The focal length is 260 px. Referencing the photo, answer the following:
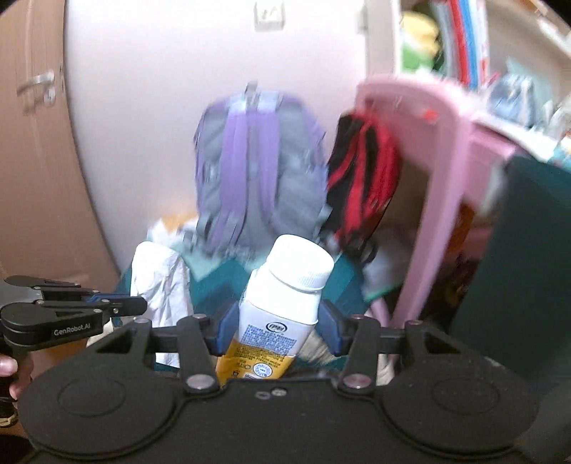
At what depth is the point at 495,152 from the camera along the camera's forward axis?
9.58 inches

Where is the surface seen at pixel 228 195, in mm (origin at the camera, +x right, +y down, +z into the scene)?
(-127, -112, 649)

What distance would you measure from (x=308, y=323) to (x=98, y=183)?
1.007 metres

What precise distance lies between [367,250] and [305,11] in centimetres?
70.3

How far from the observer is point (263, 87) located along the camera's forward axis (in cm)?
68.6

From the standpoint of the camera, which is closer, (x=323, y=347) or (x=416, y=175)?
(x=323, y=347)

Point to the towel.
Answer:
(161, 282)

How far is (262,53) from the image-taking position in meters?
0.629

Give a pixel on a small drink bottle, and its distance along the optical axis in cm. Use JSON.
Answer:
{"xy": [286, 303], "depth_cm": 11.7}

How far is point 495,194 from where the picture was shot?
258mm

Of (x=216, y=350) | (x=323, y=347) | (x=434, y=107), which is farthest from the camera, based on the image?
(x=323, y=347)

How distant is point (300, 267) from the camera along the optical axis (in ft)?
0.382

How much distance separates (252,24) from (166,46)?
0.877ft

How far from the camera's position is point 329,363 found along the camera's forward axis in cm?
57.7

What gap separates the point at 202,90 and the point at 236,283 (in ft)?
1.861

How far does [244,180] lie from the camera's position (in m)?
0.644

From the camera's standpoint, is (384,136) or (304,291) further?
(384,136)

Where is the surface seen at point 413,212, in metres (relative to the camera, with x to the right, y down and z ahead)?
(0.505, -0.104, 0.908)

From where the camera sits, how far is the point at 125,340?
75mm
